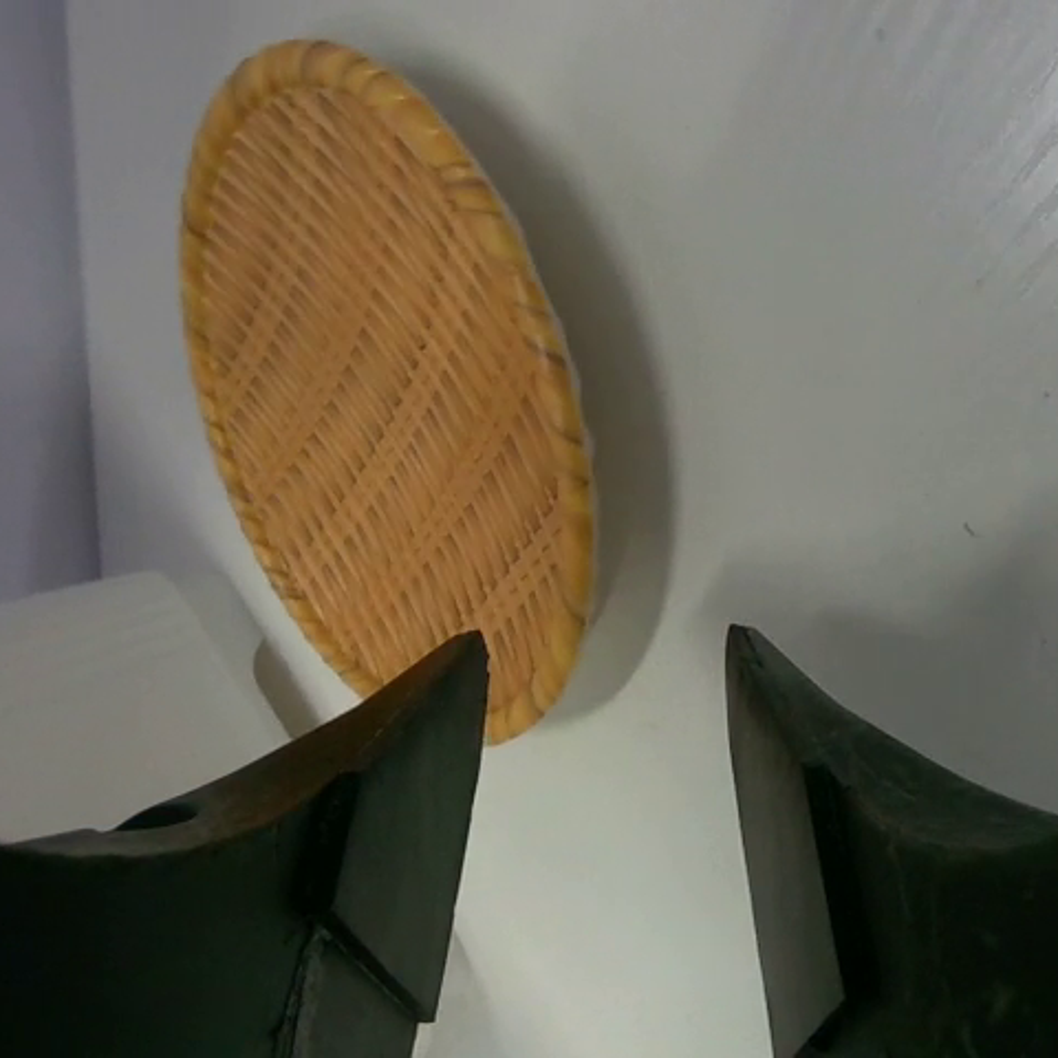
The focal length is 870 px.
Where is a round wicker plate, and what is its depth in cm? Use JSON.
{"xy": [378, 419], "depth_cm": 23.7}
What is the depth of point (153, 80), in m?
0.284
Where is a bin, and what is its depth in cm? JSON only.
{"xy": [60, 684], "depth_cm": 31.2}
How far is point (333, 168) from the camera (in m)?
0.202
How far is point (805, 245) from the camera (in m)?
0.145
